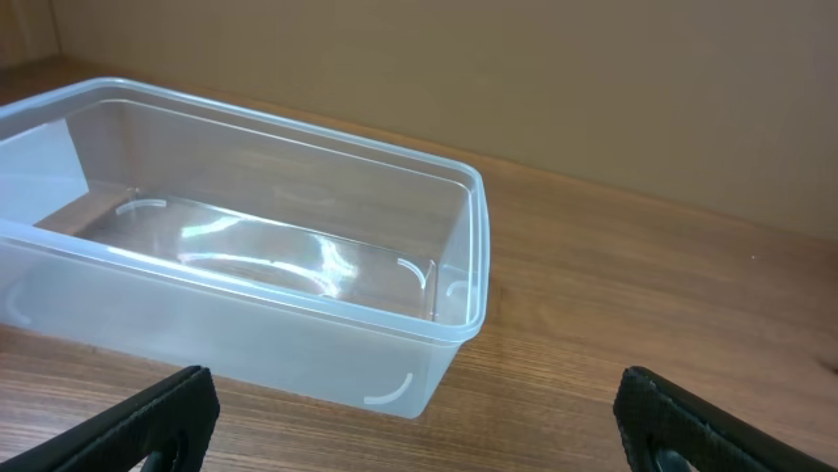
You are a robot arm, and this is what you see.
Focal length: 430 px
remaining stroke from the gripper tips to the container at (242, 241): 255 millimetres
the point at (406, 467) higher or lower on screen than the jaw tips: lower
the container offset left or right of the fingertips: left 152 millimetres
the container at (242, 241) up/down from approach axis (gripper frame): down 92 millimetres
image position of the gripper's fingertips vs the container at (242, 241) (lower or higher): lower
